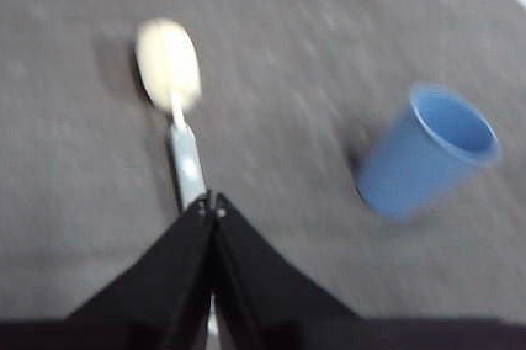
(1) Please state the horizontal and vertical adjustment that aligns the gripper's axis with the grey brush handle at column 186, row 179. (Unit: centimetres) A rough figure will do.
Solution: Shift 2 centimetres to the left and 14 centimetres down.
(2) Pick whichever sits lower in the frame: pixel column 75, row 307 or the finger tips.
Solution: Pixel column 75, row 307 is lower in the frame.
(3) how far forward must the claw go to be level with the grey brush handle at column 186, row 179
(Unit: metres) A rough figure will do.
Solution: Approx. 0.27 metres.
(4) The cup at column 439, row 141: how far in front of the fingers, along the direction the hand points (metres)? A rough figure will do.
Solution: About 0.29 metres.
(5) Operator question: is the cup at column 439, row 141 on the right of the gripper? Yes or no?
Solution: yes
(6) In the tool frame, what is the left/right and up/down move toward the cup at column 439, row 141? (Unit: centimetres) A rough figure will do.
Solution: The alignment correction needed for the cup at column 439, row 141 in the gripper frame is 18 centimetres to the right and 11 centimetres down.
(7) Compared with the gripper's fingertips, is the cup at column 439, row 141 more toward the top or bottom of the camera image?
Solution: The cup at column 439, row 141 is nearer the top of the camera image than the gripper's fingertips.
